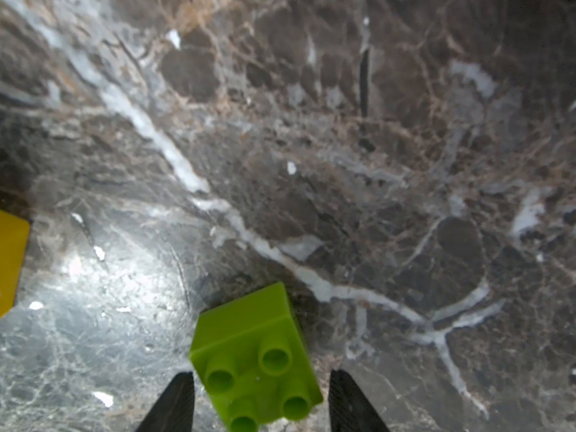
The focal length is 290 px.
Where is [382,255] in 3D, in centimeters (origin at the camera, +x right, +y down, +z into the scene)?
(3.1, 1.2, 10.3)

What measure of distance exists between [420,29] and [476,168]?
4.3cm

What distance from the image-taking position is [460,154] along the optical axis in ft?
0.320

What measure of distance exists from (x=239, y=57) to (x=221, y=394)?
0.087 meters

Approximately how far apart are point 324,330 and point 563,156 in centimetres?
9.2

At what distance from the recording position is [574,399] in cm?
13.2

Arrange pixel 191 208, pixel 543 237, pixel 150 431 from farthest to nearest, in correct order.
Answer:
1. pixel 543 237
2. pixel 191 208
3. pixel 150 431

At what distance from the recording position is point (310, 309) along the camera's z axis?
0.343 ft

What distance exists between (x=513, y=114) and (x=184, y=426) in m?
0.131

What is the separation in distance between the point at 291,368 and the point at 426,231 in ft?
0.197

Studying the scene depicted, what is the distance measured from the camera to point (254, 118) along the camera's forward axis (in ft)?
0.281

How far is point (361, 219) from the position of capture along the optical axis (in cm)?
9.9

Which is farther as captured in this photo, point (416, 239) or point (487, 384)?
point (487, 384)

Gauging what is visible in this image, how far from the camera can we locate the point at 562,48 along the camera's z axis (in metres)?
0.094

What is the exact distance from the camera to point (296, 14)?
0.081 meters

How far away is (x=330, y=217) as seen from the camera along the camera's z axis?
9.7 centimetres

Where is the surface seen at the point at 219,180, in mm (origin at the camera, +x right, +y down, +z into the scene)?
(-21, -10, 89)

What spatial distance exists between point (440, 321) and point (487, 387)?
0.122 feet

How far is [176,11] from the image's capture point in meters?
0.076

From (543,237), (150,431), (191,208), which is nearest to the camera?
(150,431)

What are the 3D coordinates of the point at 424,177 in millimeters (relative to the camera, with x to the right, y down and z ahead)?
(42, -11, 98)

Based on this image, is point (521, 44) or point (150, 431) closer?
point (150, 431)
